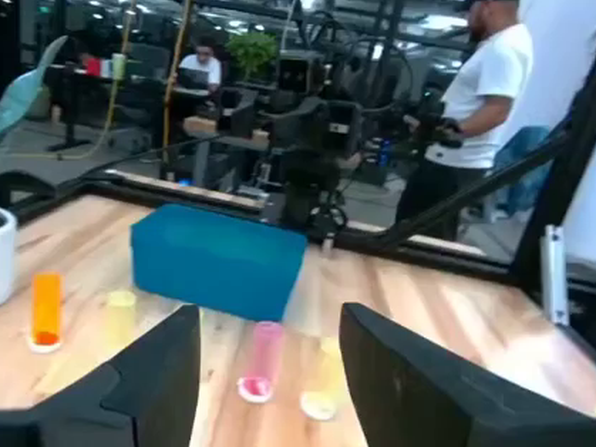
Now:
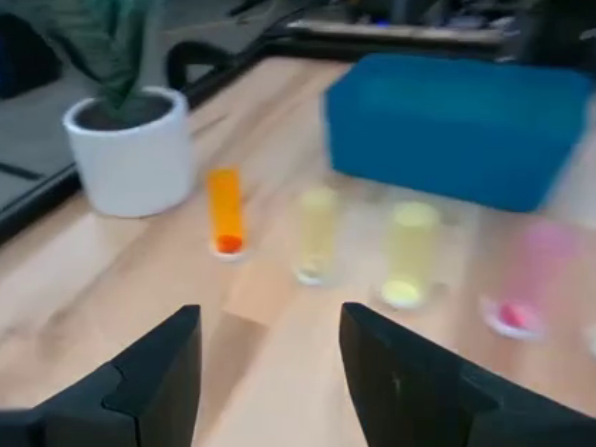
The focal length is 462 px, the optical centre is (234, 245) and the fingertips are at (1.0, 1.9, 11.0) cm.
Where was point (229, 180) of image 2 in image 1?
[53, 284]
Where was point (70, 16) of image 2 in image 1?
out of view
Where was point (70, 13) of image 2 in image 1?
out of view
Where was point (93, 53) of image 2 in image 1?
out of view
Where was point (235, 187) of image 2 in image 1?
[57, 290]
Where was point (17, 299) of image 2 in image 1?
out of view
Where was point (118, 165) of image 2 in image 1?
out of view
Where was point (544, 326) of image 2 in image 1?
[275, 395]
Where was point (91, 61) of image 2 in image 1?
out of view
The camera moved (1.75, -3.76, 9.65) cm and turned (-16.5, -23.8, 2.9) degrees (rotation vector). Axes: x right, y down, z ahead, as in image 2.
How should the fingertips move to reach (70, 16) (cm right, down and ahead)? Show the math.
Match in image 1: out of view, so can't triangulate
Depth ≈ 27.9 cm
Right of the camera = (x - centre x) * depth / focal length = (70 - 234) * 27.9 / 462 = -9.9 cm
Down from the camera = (y - centre y) * depth / focal length = (16 - 245) * 27.9 / 462 = -13.8 cm
Offset = (right, down, depth) - fingertips = (-9.9, -13.8, 27.9) - (1.0, 1.9, 11.0) = (-10.9, -15.7, 16.9) cm
Between the fingers? no
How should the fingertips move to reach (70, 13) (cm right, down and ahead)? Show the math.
Match in image 1: out of view, so can't triangulate
Depth ≈ 27.7 cm
Right of the camera = (x - centre x) * depth / focal length = (70 - 234) * 27.7 / 462 = -9.8 cm
Down from the camera = (y - centre y) * depth / focal length = (13 - 245) * 27.7 / 462 = -13.9 cm
Offset = (right, down, depth) - fingertips = (-9.8, -13.9, 27.7) - (1.0, 1.9, 11.0) = (-10.8, -15.8, 16.7) cm
Between the fingers? no
